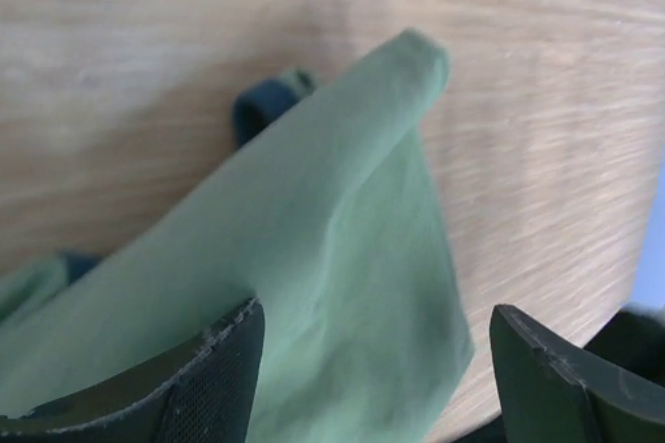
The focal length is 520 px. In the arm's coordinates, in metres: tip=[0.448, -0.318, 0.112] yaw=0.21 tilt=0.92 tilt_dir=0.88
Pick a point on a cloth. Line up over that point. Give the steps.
Cloth: at (318, 222)
Going straight down, the gripper lands at: (312, 274)
Offset right in the picture: about 0.005 m
Offset up in the picture: about 0.016 m
Picture right, in the arm's axes = (cos(yaw), sin(yaw)) = (cos(0.21), sin(0.21)) = (0.978, 0.208)
Picture up, in the arm's axes = (-sin(yaw), cos(yaw)) = (-0.208, 0.978)
Move = offset right * picture right + offset up * picture up = 0.005 * (0.978, 0.208) + 0.016 * (-0.208, 0.978) = (0.002, 0.017) m
Target = tip + move = (0.448, -0.318) + (0.002, 0.017) = (0.450, -0.301) m
Length of the move = sqrt(0.002^2 + 0.017^2) = 0.017 m
Lined up before the move (within 0.02 m)? 0.017 < 0.02, so yes
